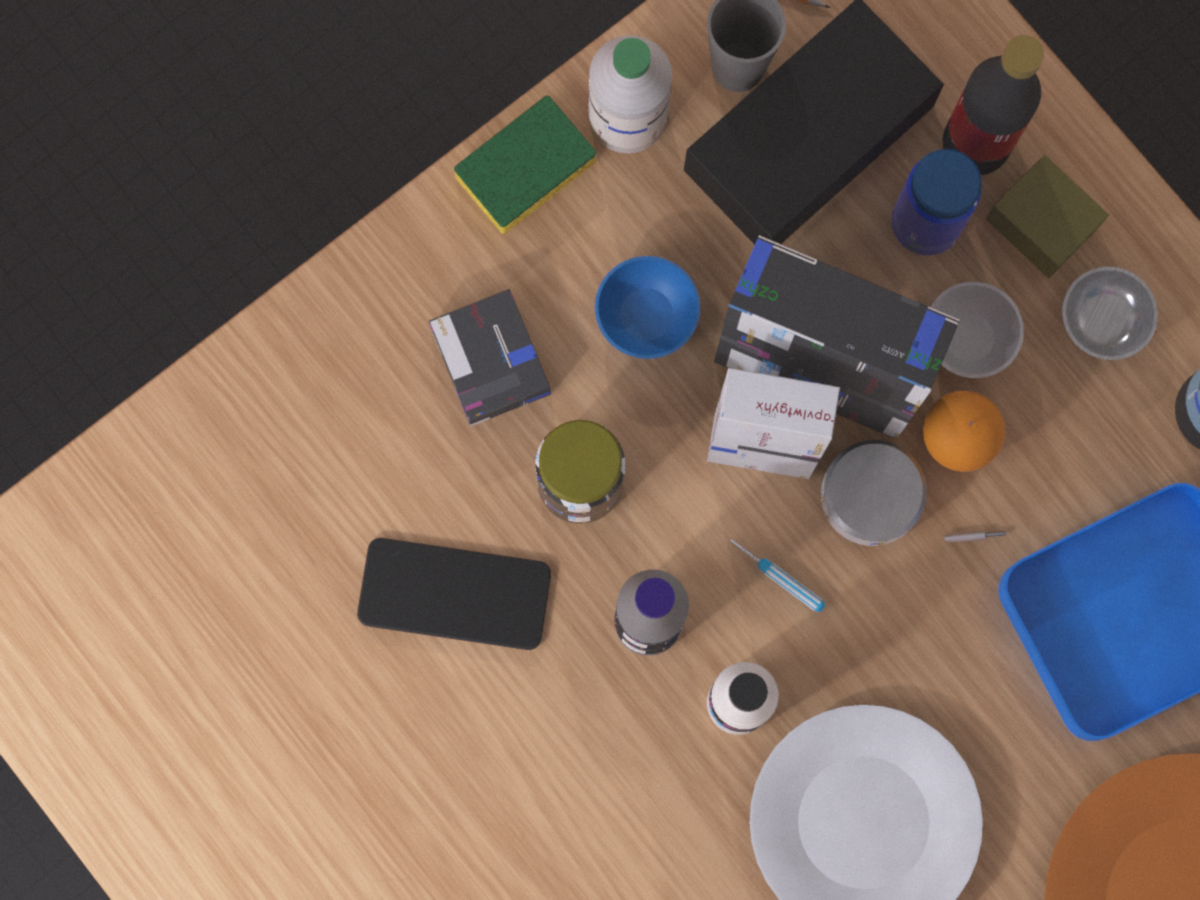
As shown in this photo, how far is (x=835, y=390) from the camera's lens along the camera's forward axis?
1923 millimetres

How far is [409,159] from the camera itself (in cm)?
296.3

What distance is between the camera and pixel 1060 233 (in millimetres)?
2100

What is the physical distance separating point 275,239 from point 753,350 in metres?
1.063

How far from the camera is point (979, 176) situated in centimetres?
202.3

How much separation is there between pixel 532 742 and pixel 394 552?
0.194m

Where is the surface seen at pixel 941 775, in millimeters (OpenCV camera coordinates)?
(278, 265, 2055)

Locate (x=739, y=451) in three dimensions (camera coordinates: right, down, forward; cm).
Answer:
(11.3, 0.1, 203.9)

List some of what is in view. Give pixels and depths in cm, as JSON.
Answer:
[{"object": "bowl", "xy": [1110, 313], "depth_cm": 213.1}, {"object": "phone", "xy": [454, 593], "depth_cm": 208.1}]

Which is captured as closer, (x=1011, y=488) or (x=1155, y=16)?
(x=1011, y=488)

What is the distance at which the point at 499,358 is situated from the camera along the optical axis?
209.2cm

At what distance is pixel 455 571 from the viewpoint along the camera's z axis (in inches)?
82.05

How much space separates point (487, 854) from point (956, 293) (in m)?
0.607

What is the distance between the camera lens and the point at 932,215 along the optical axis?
2.028 meters

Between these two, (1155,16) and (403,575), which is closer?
(403,575)

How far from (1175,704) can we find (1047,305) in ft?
1.155

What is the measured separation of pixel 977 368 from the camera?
2115 mm
